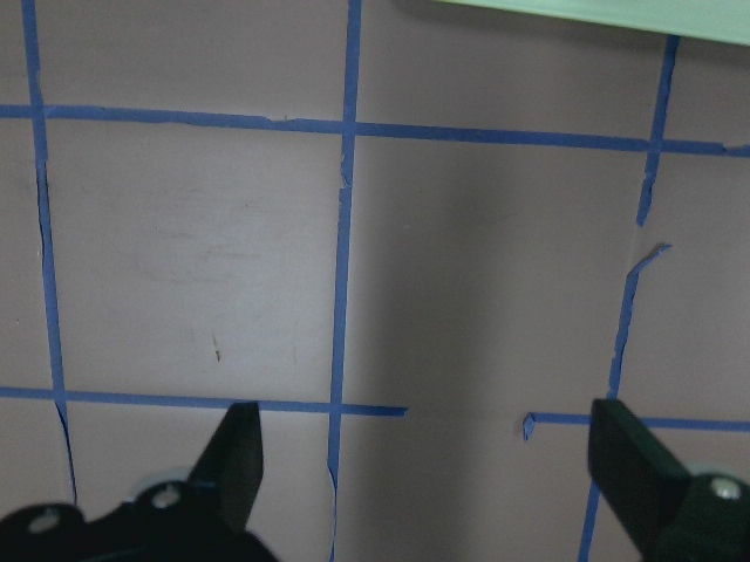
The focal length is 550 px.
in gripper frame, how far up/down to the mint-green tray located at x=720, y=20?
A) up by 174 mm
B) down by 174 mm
A
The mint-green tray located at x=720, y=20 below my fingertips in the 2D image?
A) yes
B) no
B
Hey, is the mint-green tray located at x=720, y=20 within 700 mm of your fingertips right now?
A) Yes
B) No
A
